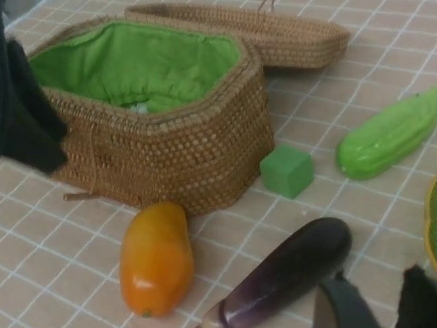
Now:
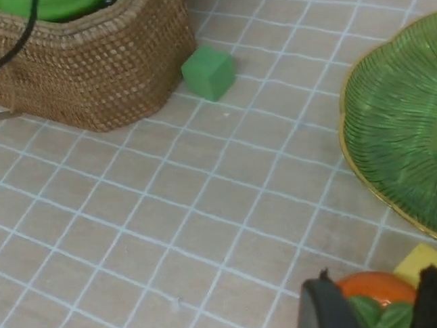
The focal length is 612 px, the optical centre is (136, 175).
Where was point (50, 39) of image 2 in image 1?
[137, 127]
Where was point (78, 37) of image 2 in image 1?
[164, 126]
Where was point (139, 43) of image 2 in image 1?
[221, 136]
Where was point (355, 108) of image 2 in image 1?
out of view
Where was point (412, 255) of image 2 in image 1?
out of view
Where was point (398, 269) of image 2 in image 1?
out of view
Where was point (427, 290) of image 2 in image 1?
on the gripper
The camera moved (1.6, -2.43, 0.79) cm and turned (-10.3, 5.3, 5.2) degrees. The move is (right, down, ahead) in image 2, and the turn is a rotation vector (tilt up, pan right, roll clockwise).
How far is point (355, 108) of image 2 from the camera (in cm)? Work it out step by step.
Match in image 1: out of view, so can't triangulate
Depth by eye ≈ 50.9 cm
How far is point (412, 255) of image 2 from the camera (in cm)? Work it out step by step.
Match in image 1: out of view, so can't triangulate
Depth by eye ≈ 41.4 cm
